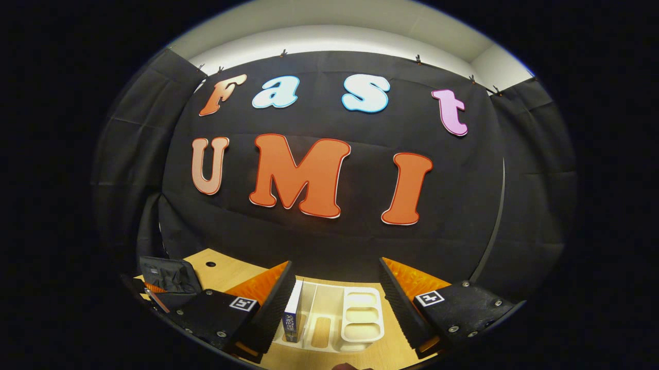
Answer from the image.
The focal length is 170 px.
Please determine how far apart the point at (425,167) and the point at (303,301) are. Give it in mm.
About 667mm apart.

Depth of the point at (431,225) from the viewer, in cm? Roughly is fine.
I'd say 57cm.

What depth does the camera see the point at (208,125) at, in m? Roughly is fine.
About 0.62m.

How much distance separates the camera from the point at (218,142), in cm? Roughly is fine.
It's roughly 61cm from the lens.

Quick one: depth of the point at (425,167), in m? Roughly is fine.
0.54m.

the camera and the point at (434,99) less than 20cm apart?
no

